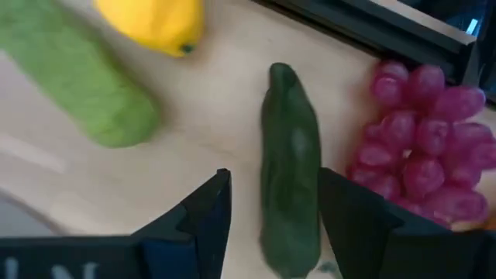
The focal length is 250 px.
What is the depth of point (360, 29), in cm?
14.6
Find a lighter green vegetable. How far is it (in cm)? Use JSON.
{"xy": [74, 74], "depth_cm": 13.0}
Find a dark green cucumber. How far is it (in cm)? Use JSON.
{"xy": [291, 198], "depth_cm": 14.5}
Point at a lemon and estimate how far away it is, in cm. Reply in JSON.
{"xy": [155, 23], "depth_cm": 12.4}
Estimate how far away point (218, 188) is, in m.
0.082
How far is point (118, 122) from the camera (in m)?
0.134
